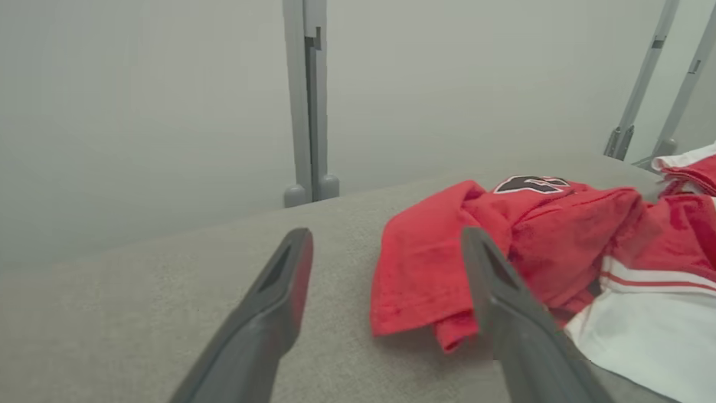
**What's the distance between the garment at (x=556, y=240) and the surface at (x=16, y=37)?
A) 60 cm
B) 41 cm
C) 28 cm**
A

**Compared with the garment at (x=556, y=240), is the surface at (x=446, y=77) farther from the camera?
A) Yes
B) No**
A

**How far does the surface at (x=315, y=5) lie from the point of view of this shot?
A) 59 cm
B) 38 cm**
A

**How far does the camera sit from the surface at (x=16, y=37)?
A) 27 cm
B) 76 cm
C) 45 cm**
C

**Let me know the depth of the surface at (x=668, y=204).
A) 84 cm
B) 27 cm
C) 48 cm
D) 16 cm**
B

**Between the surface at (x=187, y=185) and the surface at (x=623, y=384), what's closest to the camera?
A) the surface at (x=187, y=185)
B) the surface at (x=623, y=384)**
B

